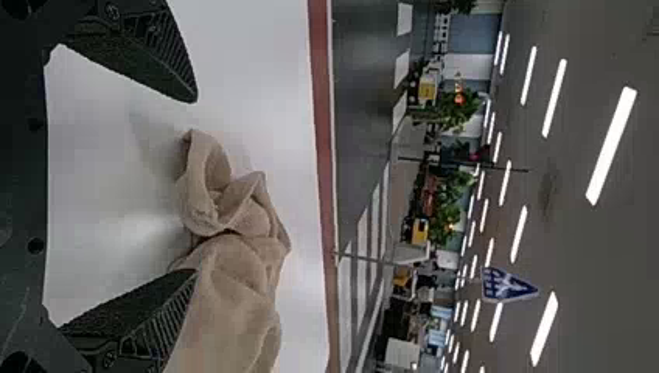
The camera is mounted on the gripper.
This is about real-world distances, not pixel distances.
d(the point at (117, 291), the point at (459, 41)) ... 16.11 m
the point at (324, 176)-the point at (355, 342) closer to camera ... The point at (324, 176)
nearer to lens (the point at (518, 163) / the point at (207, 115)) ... The point at (207, 115)
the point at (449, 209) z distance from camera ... 11.69 m
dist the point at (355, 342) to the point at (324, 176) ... 3.72 m
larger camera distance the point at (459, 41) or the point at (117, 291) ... The point at (459, 41)
